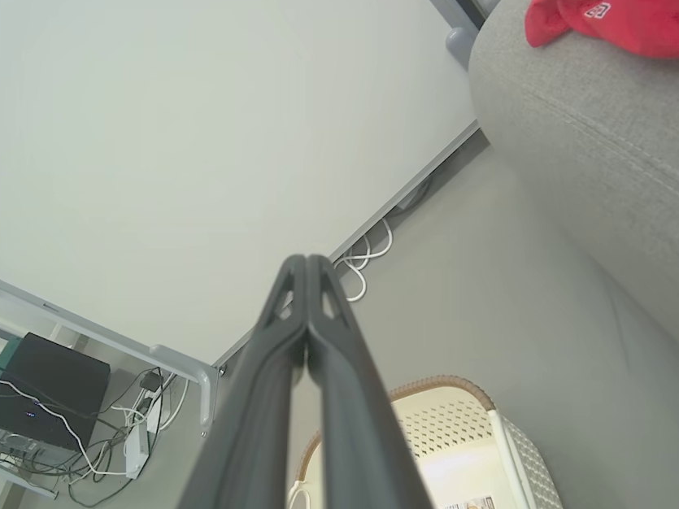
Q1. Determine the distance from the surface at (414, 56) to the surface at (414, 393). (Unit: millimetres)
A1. 540 millimetres

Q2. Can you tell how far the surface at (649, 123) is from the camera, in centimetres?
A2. 21.0 centimetres

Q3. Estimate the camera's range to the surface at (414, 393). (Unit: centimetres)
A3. 47.3 centimetres

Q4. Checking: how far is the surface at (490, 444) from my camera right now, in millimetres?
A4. 501 millimetres

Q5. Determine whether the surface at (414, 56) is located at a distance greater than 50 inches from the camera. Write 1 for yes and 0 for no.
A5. 0

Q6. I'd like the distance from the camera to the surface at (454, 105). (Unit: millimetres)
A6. 741 millimetres

